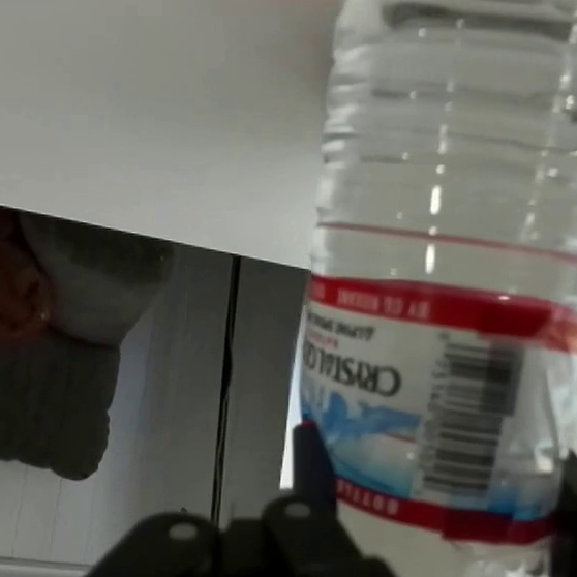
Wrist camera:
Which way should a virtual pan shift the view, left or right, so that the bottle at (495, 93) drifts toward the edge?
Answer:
left
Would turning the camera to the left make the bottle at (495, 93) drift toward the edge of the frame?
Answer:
yes
